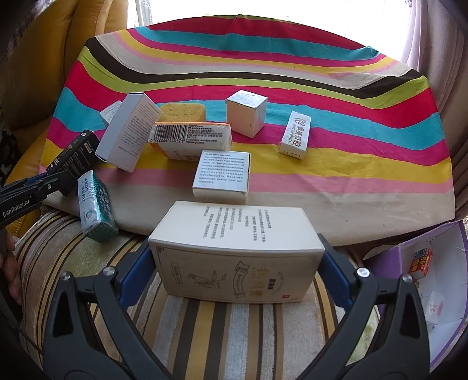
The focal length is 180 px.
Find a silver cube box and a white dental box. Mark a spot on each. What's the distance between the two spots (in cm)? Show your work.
Silver cube box: at (247, 112), depth ≈ 19.2 cm
White dental box: at (294, 136), depth ≈ 19.9 cm
Difference across the image ≈ 6.0 cm
Depth difference = 19.9 − 19.2 = 0.7 cm
Distance = √(difference across the image² + depth difference²) = √(6.0² + 0.7²) = 6.0 cm
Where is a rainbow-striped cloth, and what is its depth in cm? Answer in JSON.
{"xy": [322, 73], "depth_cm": 41.0}
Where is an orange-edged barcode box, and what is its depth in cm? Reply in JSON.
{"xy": [190, 142], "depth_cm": 14.6}
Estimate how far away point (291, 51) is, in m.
0.440
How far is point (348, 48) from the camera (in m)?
0.404
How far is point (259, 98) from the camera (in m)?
0.196
